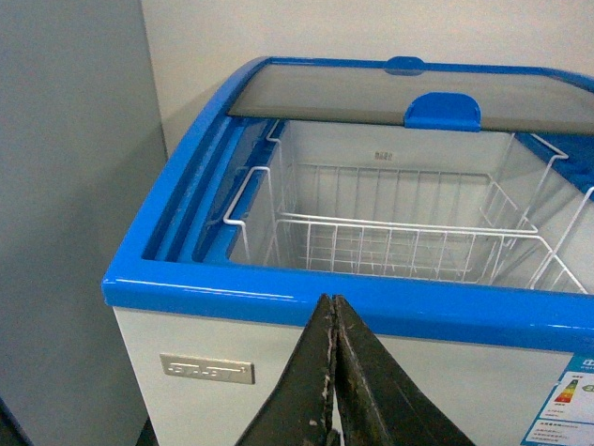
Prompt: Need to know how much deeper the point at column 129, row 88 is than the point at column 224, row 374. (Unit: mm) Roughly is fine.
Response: about 375mm

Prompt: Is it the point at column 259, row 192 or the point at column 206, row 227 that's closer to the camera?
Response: the point at column 206, row 227

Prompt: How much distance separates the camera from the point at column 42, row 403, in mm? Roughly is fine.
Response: about 488mm

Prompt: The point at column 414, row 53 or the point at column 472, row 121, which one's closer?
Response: the point at column 472, row 121

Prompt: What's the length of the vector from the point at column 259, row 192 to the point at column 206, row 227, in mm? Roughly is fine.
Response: about 124mm

